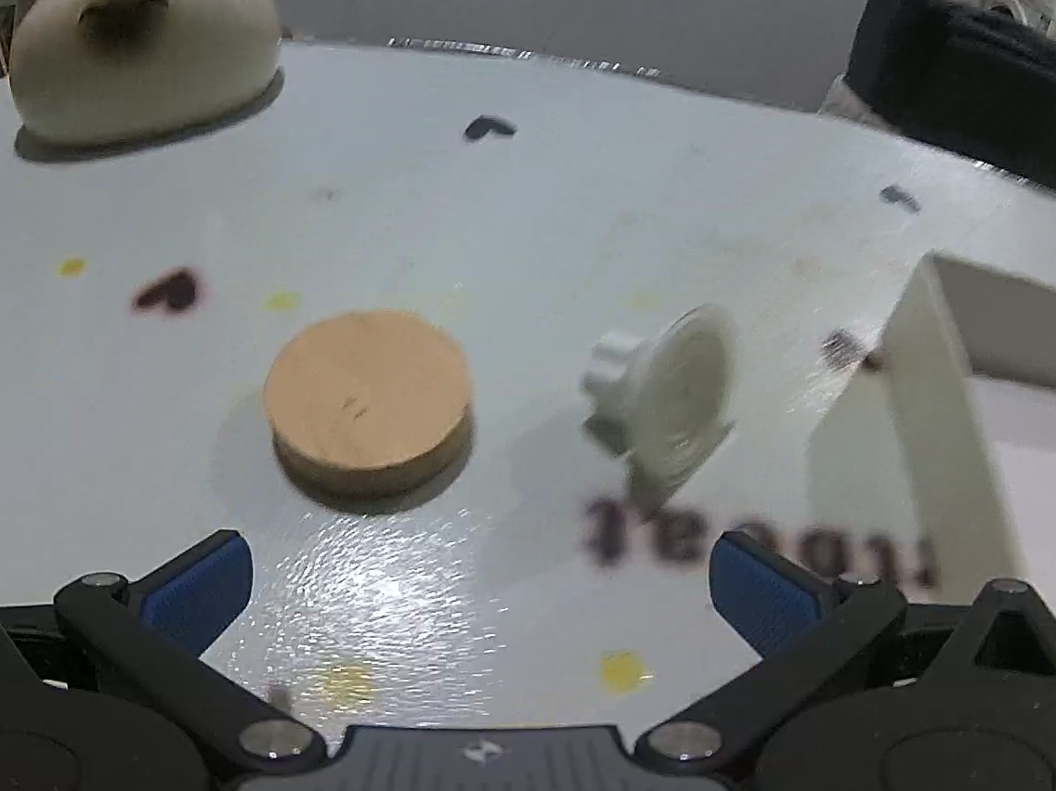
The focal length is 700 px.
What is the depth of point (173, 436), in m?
0.219
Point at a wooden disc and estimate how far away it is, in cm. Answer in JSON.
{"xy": [369, 409], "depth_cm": 21.2}
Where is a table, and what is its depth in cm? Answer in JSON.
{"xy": [19, 442], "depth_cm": 21.1}
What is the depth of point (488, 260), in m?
0.289
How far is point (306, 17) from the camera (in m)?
1.005
